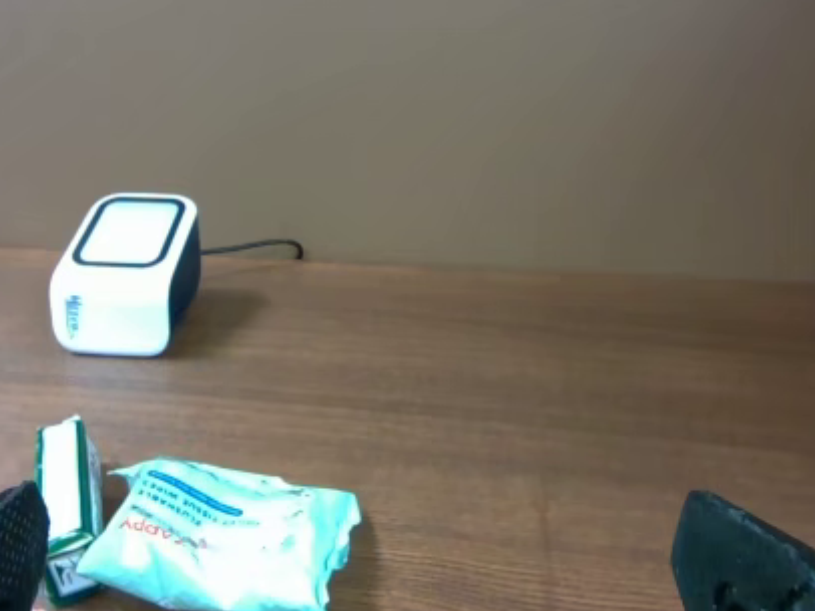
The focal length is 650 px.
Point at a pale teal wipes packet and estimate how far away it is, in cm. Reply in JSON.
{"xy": [221, 541], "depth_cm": 28.7}
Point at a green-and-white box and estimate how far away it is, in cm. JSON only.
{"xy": [67, 451], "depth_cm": 33.2}
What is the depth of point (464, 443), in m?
0.395
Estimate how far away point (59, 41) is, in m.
0.574
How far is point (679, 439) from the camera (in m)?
0.398
